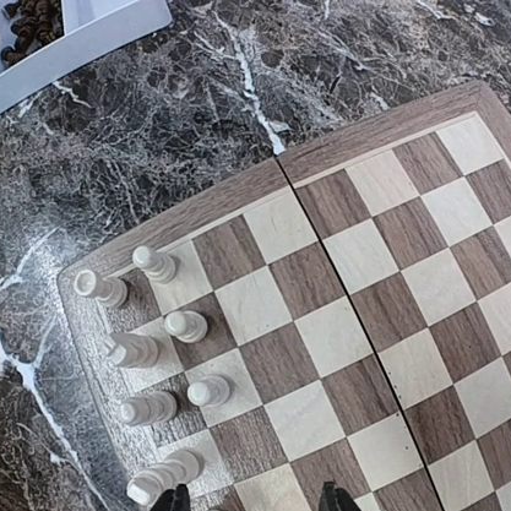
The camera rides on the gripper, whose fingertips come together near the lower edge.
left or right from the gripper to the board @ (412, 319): Right.
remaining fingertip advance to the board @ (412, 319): 10.7cm.
